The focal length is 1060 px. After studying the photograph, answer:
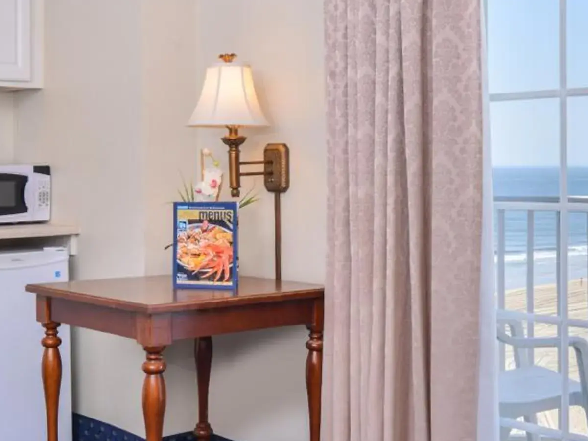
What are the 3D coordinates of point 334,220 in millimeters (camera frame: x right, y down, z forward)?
(124, 3, 3252)

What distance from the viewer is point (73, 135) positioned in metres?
4.38

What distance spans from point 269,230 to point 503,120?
3.68ft

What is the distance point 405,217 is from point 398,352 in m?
0.39

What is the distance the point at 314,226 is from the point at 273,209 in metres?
0.23

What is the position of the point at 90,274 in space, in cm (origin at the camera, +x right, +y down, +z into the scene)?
(-83, 22, 431)

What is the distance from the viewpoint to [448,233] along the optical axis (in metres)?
2.91

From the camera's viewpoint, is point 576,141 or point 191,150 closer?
point 576,141

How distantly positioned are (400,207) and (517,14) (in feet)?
2.08

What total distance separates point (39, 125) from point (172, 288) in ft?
5.06

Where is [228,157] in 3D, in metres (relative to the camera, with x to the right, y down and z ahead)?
(-0.24, -0.23, 3.88)

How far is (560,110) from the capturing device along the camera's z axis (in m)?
2.90

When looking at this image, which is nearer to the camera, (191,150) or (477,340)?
(477,340)

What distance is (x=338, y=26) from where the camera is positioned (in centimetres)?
326

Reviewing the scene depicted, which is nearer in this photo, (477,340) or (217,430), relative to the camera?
(477,340)

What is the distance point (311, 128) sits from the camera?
3.62 m

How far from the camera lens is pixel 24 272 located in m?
4.11

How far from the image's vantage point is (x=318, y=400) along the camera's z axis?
3.37 metres

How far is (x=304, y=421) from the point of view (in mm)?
3661

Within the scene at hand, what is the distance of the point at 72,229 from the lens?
4341 mm

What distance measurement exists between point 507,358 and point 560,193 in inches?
19.8
